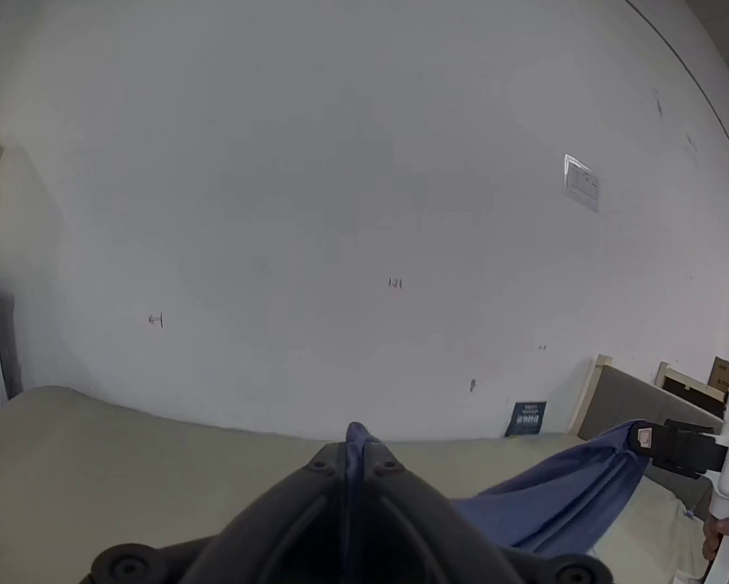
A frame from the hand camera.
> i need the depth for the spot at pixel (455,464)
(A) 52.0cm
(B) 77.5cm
B
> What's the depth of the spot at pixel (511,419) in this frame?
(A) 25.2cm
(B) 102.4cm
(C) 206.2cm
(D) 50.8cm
B
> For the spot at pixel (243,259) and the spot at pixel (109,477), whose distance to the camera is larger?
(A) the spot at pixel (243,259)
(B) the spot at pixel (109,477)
A
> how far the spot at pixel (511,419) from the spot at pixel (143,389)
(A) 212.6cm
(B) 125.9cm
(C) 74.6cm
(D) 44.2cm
B
